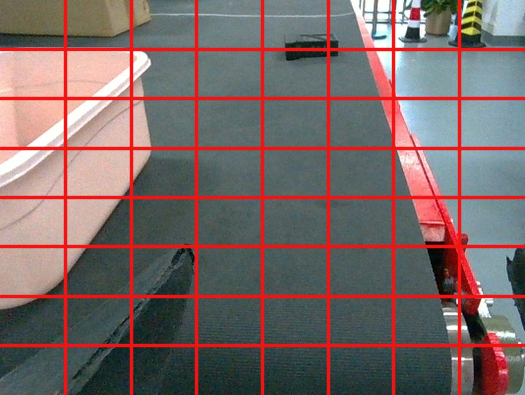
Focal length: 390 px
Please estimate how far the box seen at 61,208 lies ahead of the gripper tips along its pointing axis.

The approach-axis offset between the TCP and the box seen at 61,208 is 0.197 m.

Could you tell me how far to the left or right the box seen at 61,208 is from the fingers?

To line the gripper up with the box seen at 61,208, it needs to move 0.231 m to the left.

